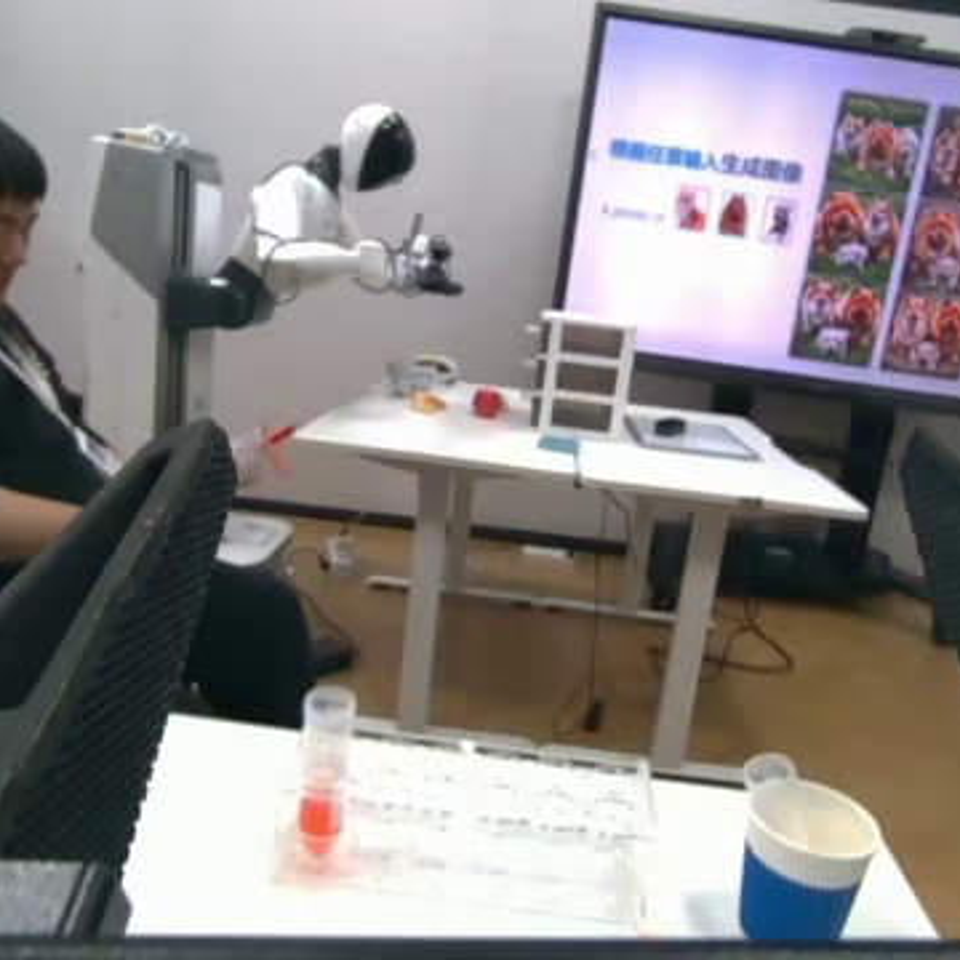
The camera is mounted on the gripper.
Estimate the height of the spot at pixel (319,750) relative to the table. 9.0 centimeters.
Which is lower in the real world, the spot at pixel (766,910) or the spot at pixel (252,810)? The spot at pixel (252,810).
